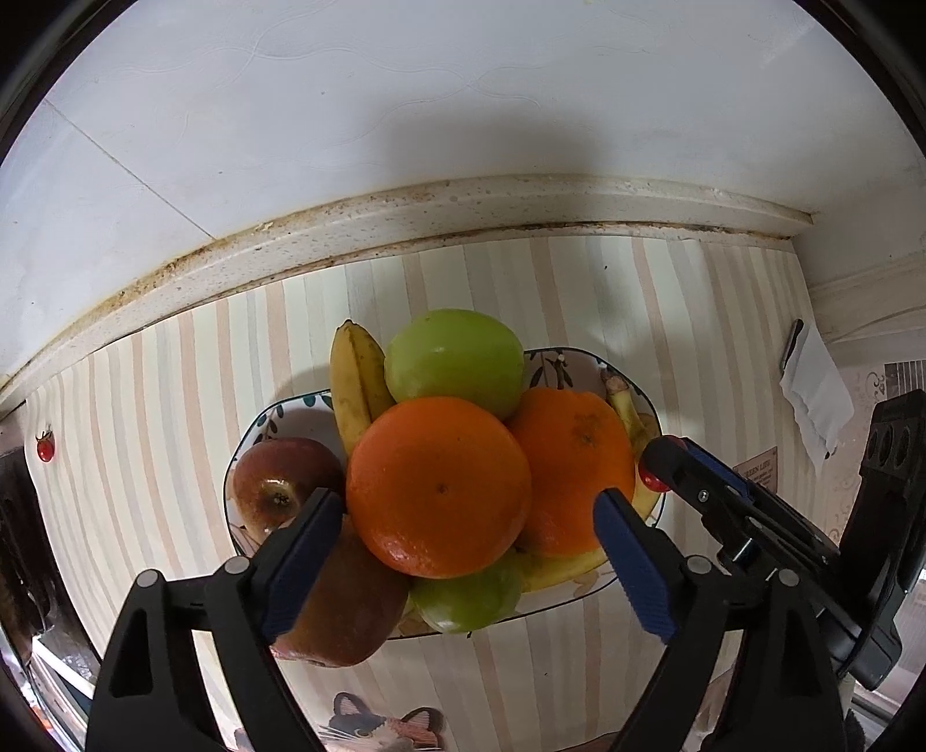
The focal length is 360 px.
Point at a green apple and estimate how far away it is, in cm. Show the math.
Position in the image: (448, 353)
Endpoints: (387, 347), (522, 371)
Size in the image = sqrt((522 - 387)**2 + (371 - 347)**2) = 137 px
Real size ~ 5.7 cm
Depth = focal length * real size / size in the image = 360 * 5.7 / 137 = 15.0 cm
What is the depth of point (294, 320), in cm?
20.7
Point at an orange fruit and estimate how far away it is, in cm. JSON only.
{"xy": [438, 476], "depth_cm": 9.8}
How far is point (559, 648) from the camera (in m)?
0.213
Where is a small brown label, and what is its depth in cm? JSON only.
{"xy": [760, 468], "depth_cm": 23.3}
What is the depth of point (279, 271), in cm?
20.4
